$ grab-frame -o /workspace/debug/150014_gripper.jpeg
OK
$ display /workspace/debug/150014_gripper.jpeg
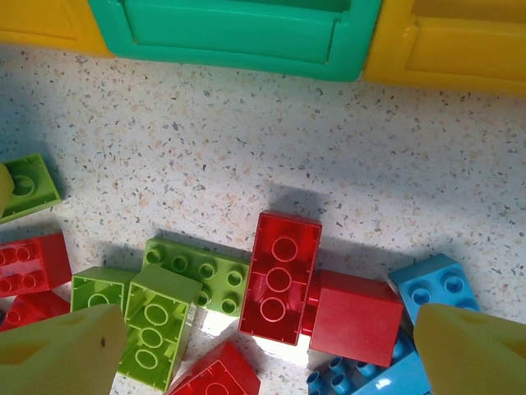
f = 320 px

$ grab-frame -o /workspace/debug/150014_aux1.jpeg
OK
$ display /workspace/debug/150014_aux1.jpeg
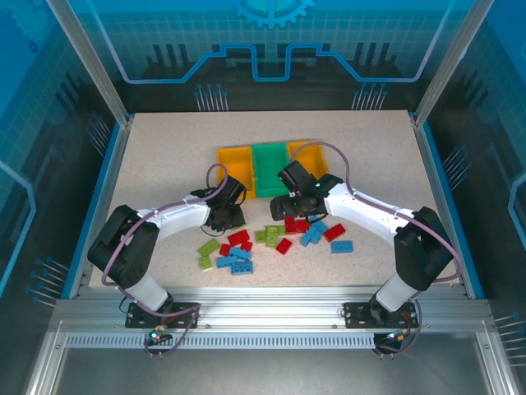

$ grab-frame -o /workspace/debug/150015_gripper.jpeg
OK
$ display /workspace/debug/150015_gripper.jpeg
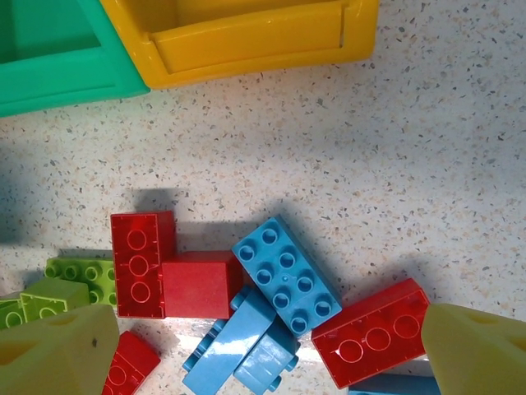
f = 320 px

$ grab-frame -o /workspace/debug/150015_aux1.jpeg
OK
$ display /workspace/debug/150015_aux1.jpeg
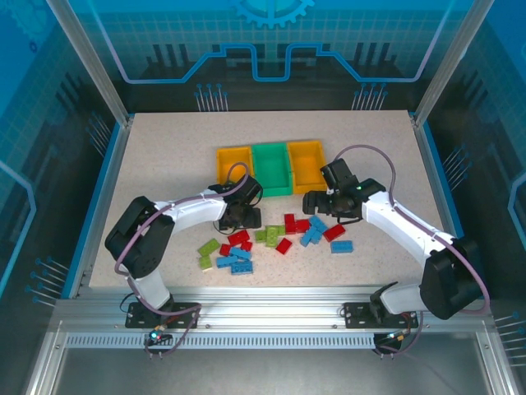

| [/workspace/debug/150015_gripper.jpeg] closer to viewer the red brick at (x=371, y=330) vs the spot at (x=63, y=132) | the red brick at (x=371, y=330) |
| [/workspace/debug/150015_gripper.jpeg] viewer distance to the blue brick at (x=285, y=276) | 17.9 cm |
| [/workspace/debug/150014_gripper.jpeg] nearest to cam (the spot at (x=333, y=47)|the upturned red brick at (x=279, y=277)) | the spot at (x=333, y=47) |
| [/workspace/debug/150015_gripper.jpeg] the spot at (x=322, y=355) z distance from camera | 17.3 cm |
